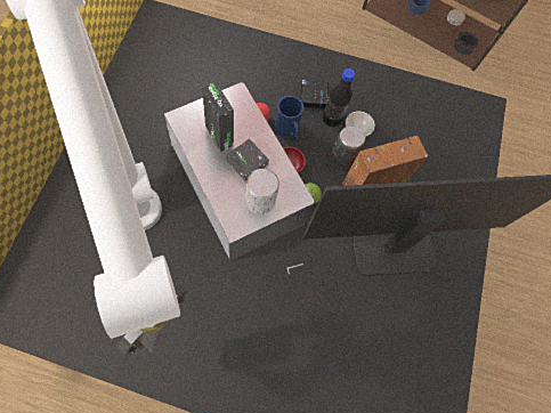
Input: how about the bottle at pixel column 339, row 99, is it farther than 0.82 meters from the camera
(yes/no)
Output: Yes
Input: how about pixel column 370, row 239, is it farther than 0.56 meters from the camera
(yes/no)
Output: Yes
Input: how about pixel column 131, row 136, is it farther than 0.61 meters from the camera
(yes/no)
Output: Yes
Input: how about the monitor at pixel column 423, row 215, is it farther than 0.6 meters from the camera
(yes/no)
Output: Yes
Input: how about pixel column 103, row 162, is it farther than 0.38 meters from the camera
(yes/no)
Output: Yes
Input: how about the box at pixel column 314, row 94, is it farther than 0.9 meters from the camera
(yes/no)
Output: Yes
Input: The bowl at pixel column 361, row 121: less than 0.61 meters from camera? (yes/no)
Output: No
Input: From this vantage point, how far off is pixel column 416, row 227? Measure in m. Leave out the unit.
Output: 1.1
